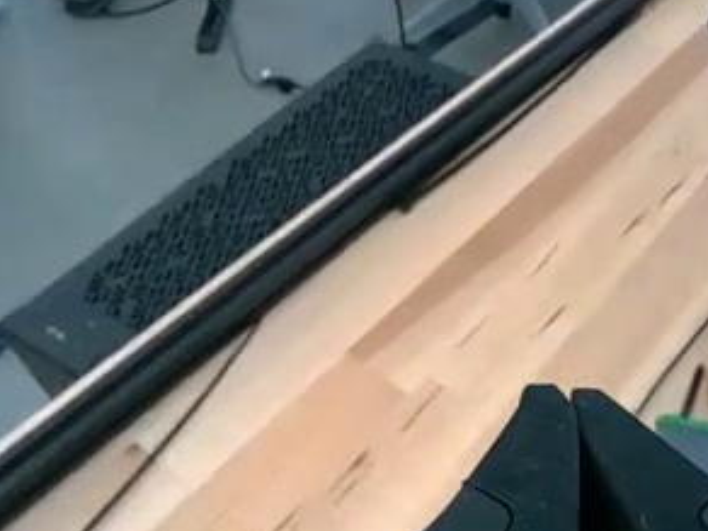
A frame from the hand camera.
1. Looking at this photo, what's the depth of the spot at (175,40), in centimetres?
I'd say 226.0 centimetres.
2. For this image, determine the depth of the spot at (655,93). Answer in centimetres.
I'd estimate 55.6 centimetres.
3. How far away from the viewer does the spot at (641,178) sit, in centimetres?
About 49.8 centimetres from the camera.
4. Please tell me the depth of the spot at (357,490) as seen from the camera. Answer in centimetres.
It's 37.7 centimetres away.
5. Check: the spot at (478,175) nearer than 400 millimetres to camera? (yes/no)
no
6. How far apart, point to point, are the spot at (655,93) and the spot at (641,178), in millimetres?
roughly 97 millimetres
